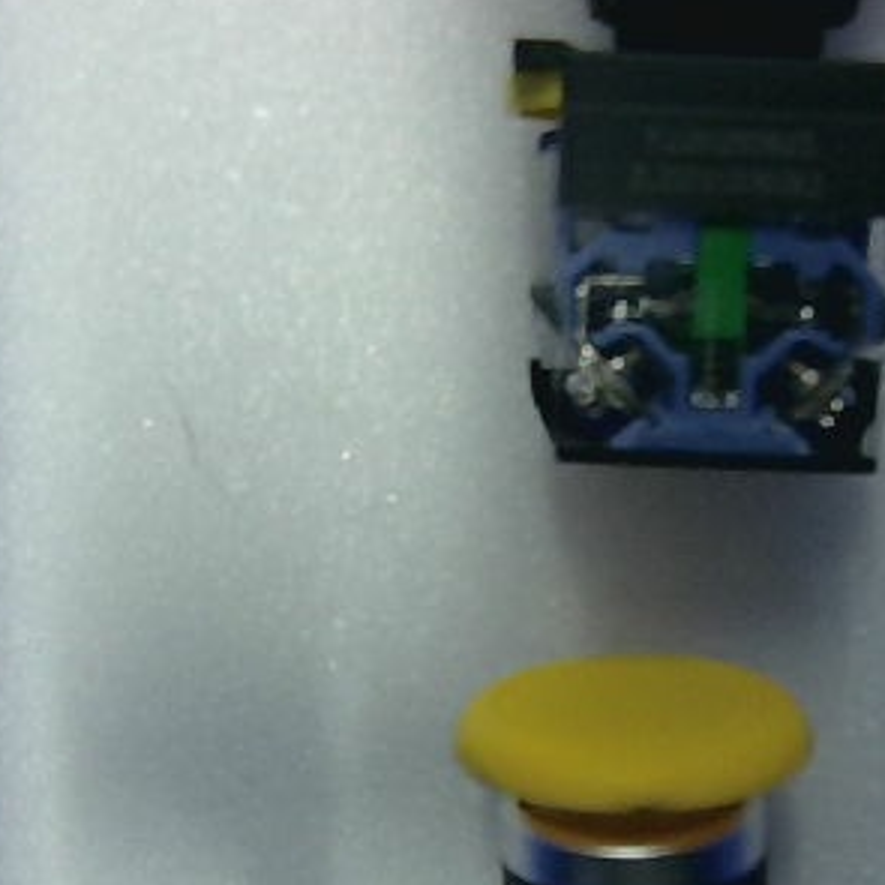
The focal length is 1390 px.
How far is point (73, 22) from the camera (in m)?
0.16
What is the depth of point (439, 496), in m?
0.17
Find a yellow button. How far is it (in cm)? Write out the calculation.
Pixel: (595, 736)
Endpoints: (460, 735), (808, 735)
Size in pixels = 808 - 460 = 348 px
Physical size ~ 4.1 cm
Depth = focal length * physical size / size in pixels = 1390 * 4.1 / 348 = 16.4 cm
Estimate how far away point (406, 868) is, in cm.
17.8
